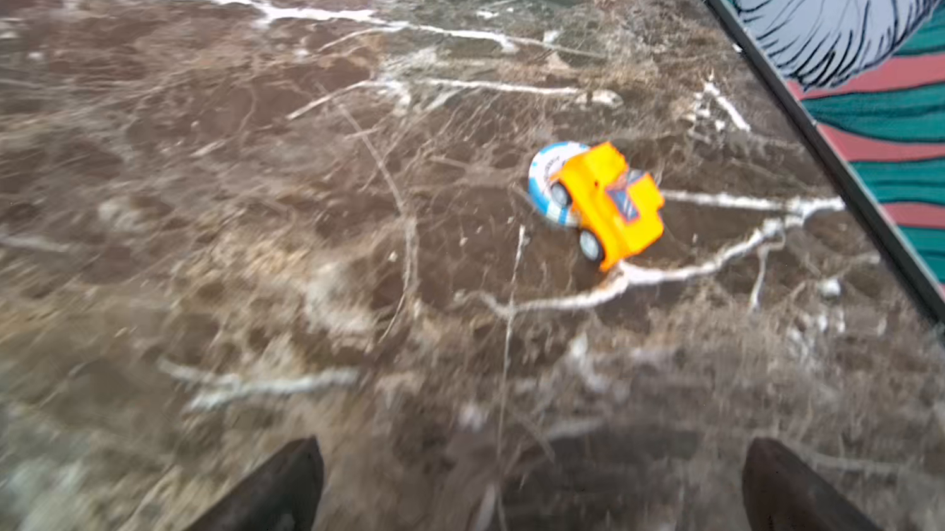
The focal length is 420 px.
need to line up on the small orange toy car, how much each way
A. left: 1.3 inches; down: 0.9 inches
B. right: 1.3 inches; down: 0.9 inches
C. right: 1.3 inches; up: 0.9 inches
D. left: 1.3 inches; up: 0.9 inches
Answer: C. right: 1.3 inches; up: 0.9 inches
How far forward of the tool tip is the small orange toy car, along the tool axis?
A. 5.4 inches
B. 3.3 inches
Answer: B. 3.3 inches
